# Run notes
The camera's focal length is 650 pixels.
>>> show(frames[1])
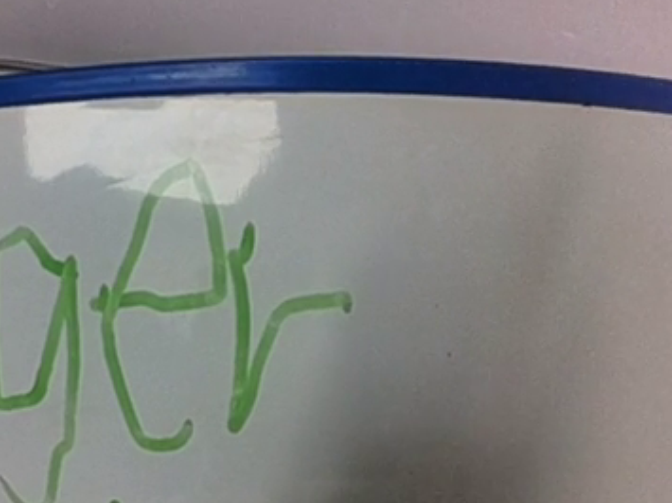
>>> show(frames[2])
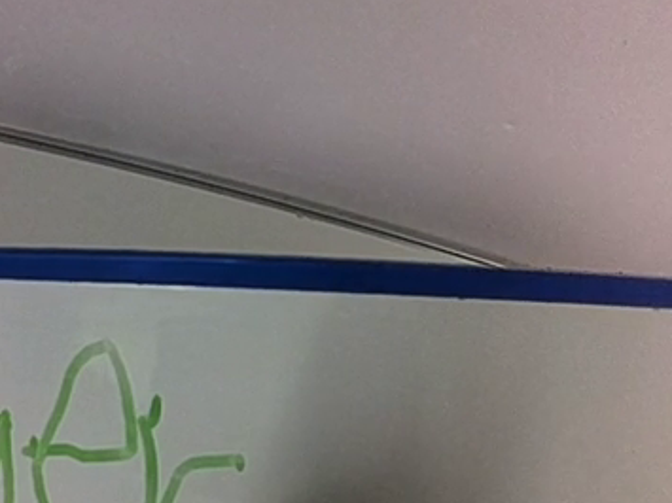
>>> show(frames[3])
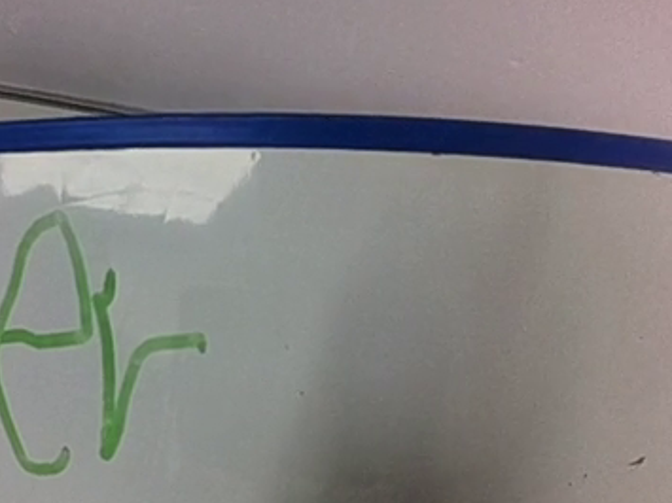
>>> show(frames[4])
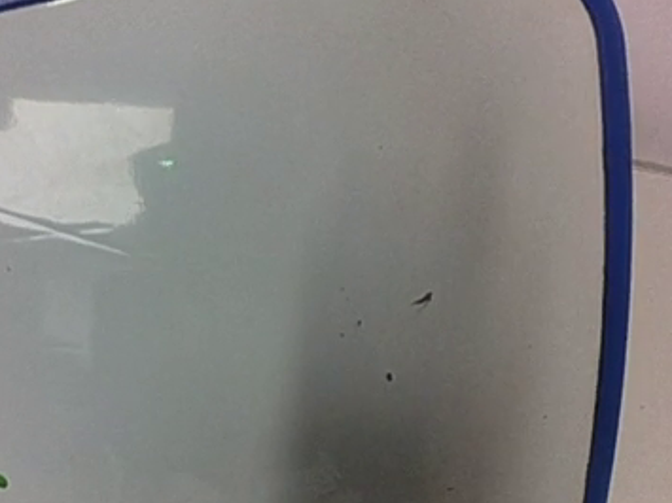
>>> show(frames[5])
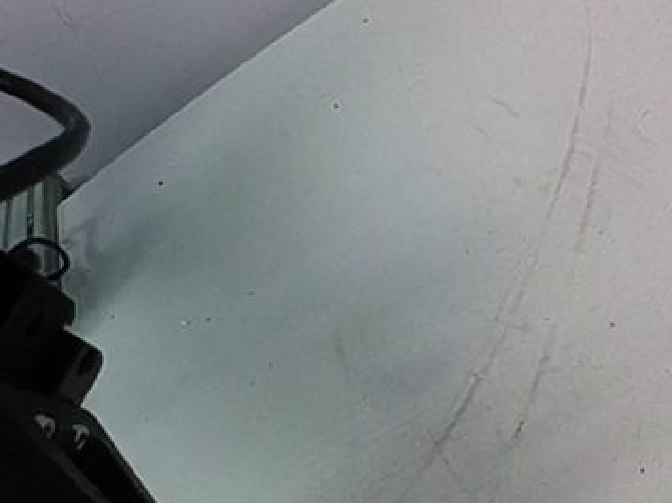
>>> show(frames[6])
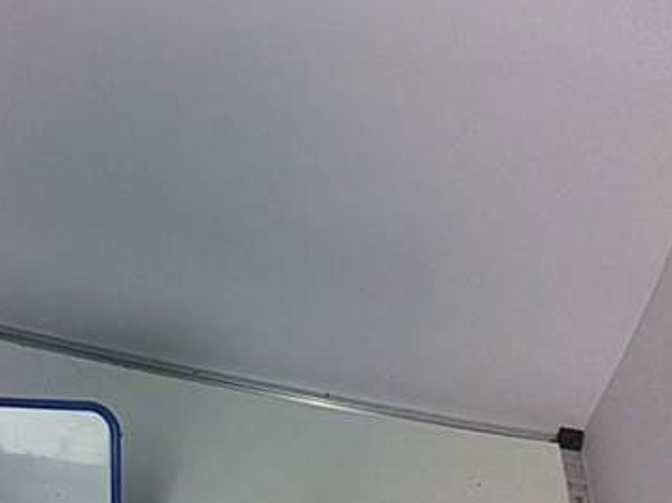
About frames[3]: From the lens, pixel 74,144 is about 0.107 m away.
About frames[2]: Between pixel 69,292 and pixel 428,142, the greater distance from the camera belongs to pixel 428,142.
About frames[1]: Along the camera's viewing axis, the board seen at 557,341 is 0.112 m out.
